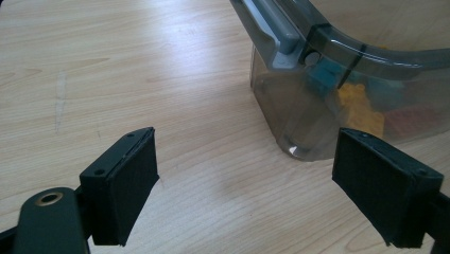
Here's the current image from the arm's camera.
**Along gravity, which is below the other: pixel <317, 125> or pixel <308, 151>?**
pixel <308, 151>

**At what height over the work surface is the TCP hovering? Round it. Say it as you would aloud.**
nine centimetres

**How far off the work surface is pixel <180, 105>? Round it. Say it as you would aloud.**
zero centimetres

